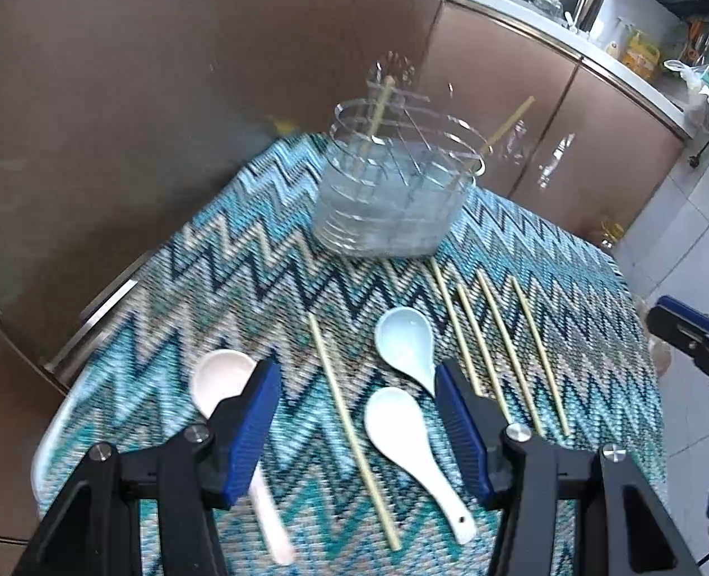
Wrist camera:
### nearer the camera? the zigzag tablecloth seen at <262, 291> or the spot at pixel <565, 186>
the zigzag tablecloth seen at <262, 291>

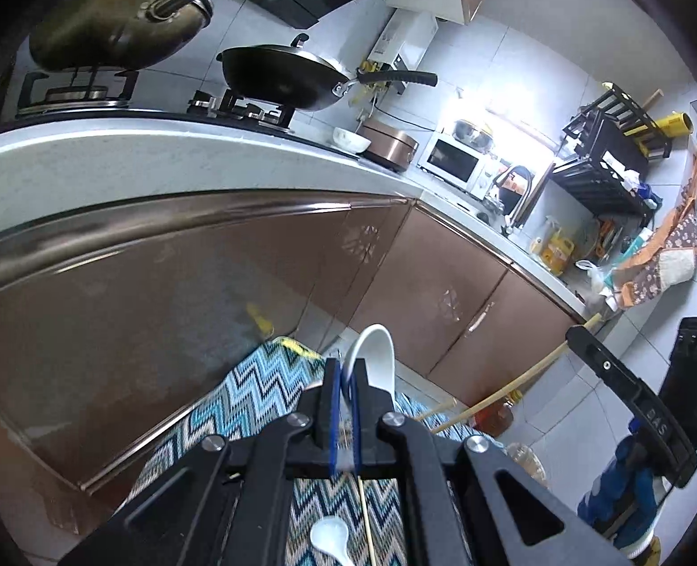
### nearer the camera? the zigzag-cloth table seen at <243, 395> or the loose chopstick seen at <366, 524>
the loose chopstick

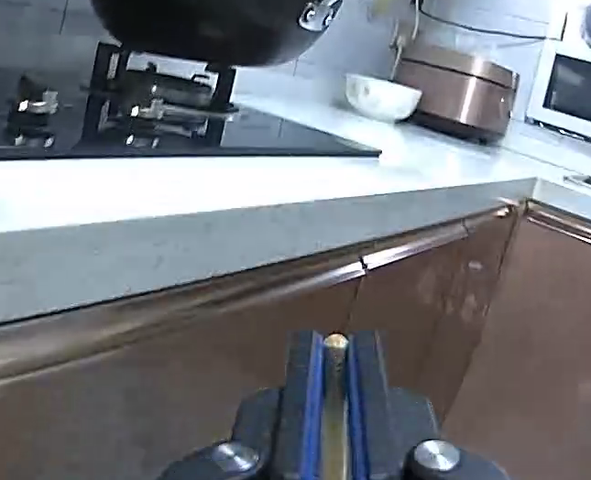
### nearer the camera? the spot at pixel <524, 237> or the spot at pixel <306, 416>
the spot at pixel <306, 416>

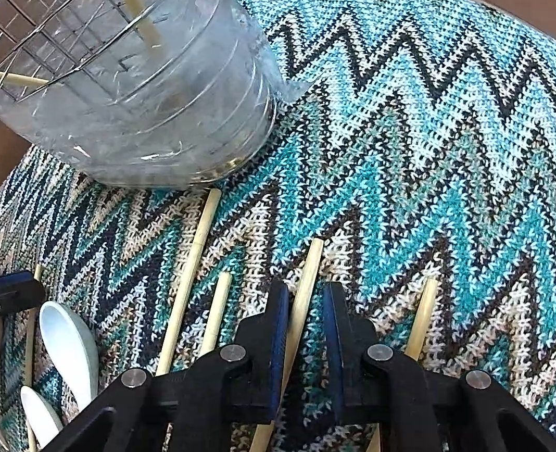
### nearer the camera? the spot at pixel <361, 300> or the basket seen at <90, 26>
the spot at pixel <361, 300>

